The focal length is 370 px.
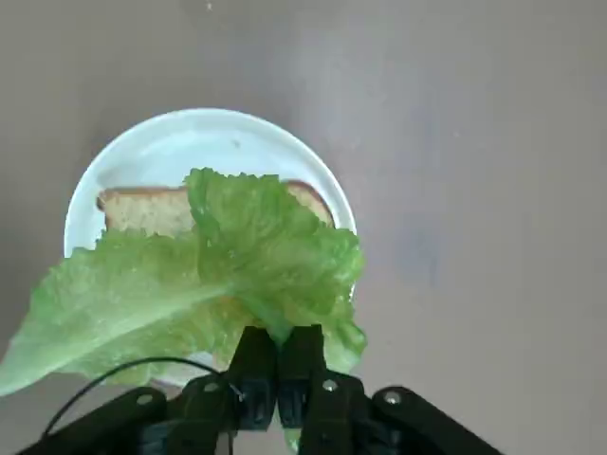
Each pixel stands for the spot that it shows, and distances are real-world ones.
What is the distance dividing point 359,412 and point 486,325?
214 mm

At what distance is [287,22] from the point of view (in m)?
0.226

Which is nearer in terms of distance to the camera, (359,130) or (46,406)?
(359,130)

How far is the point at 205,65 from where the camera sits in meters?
0.229

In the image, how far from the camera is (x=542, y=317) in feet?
0.897

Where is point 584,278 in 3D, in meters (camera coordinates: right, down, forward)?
(0.206, 0.035, 0.269)

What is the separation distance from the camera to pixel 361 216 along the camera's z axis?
0.252 meters

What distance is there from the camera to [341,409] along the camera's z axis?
9.2 cm

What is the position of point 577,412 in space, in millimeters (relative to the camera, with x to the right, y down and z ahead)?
(216, 145, 291)

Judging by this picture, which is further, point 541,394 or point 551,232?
point 541,394

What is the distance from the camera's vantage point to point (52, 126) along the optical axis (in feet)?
0.758

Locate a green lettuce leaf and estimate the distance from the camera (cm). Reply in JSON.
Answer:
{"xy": [204, 275], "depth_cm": 15.2}

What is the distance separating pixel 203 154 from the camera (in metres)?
0.232

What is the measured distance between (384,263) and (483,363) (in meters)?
0.114

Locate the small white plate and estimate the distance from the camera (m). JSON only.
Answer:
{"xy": [191, 142], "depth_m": 0.228}

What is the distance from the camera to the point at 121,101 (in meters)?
0.230

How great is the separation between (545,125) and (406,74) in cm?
10.3

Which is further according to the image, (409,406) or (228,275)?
(228,275)

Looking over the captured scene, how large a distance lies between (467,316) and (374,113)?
0.531ft
